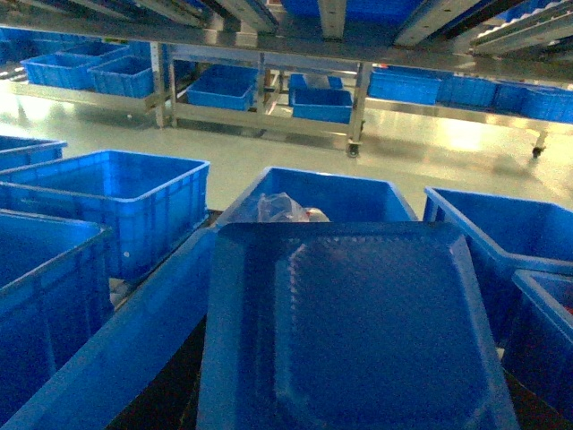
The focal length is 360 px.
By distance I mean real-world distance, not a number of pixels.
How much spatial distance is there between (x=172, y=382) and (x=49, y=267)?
423 millimetres

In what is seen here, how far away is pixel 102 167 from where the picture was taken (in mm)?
994

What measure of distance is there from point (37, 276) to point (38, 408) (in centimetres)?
20.4

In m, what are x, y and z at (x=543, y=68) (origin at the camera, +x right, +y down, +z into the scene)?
(0.510, -0.317, 0.736)

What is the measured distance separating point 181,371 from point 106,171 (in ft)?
3.554

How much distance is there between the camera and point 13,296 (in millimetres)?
360

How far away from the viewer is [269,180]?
0.926 m

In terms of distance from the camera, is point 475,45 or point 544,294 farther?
point 475,45

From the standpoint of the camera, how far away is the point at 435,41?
75.9cm

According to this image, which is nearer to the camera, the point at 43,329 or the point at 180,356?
the point at 180,356

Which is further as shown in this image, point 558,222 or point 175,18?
point 558,222

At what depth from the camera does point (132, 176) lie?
102.3cm

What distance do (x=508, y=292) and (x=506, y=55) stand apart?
1.689 ft

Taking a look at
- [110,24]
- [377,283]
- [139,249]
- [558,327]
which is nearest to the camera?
[377,283]

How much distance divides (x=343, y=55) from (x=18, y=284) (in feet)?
2.318

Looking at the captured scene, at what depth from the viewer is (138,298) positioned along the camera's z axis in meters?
0.355

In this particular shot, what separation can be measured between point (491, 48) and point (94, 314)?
822 millimetres

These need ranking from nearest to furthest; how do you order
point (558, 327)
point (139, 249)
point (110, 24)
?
point (558, 327)
point (139, 249)
point (110, 24)

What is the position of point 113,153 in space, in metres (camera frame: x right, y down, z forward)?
(-0.517, -0.194, 1.011)

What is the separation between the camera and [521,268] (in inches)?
20.59

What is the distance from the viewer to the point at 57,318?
0.423m

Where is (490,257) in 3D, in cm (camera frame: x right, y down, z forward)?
(31.2, 5.7, 57.3)

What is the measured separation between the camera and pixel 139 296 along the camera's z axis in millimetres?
357
